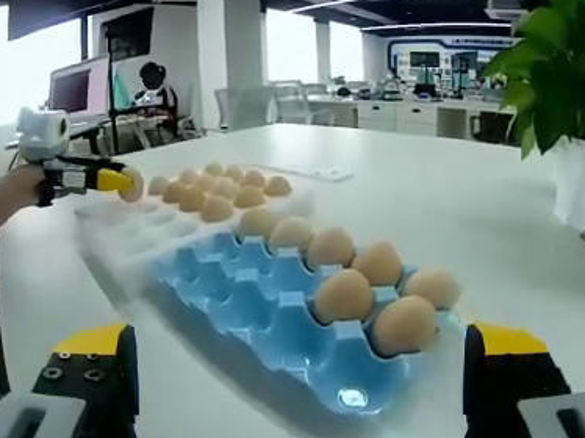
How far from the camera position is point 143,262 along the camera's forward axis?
0.291m

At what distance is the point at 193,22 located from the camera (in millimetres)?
4416

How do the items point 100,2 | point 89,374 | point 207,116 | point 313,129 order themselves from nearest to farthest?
1. point 89,374
2. point 100,2
3. point 313,129
4. point 207,116

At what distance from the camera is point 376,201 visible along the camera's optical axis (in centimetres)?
50.4

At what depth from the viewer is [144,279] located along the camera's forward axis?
0.938 feet

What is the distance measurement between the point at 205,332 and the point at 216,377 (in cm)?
5.1

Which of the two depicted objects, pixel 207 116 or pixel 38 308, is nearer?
pixel 38 308

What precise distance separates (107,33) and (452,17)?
564.8cm

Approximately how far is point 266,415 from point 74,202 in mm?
571

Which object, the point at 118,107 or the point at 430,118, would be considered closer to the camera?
the point at 118,107

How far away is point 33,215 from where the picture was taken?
1.594 feet

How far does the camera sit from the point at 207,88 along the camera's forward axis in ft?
14.469

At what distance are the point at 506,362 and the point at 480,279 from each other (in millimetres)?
244

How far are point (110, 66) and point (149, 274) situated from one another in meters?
1.023

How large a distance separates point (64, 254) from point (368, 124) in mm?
2867

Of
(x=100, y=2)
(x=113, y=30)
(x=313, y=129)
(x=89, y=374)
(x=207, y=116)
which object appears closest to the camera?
(x=89, y=374)

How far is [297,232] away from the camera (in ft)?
1.000

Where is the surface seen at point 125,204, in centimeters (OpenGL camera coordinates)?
(-24.4, 1.6, -43.9)

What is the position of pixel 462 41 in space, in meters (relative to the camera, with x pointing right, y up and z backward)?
(3.078, 3.107, -4.711)

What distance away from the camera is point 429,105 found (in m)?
2.492

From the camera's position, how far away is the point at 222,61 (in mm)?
4068

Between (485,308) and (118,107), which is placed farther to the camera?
(118,107)

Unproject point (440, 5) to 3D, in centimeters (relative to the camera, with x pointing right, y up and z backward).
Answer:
(269.1, 377.4, -457.3)
